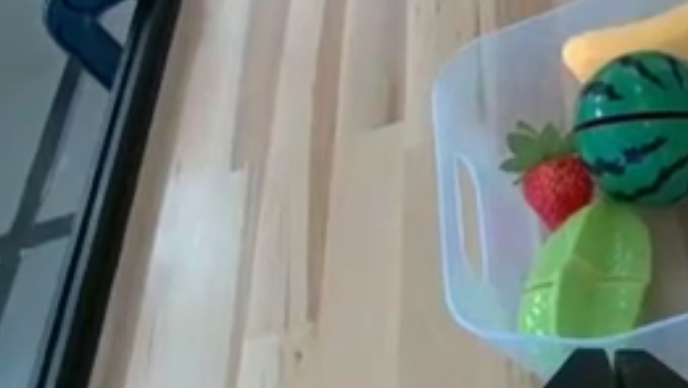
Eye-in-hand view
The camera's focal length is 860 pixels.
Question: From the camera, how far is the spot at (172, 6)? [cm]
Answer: Approximately 66.7cm.

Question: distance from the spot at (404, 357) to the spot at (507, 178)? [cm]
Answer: I get 9.4cm.

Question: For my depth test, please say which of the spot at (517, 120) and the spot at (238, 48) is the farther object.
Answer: The spot at (238, 48), I'd say.

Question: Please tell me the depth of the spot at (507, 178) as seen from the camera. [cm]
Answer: Close to 38.1cm.

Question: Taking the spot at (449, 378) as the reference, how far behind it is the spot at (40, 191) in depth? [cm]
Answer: About 211.5cm further away.

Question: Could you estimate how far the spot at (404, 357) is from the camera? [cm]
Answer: It's about 38.9cm away.

